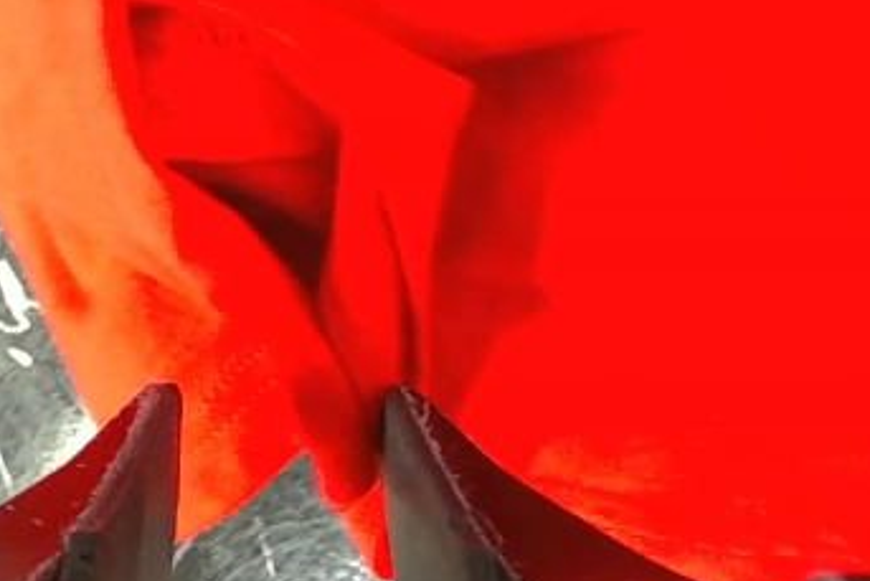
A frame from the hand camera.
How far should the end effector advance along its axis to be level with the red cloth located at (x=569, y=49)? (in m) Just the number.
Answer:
0.050
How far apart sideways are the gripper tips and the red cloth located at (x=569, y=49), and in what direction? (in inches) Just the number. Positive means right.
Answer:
+1.9
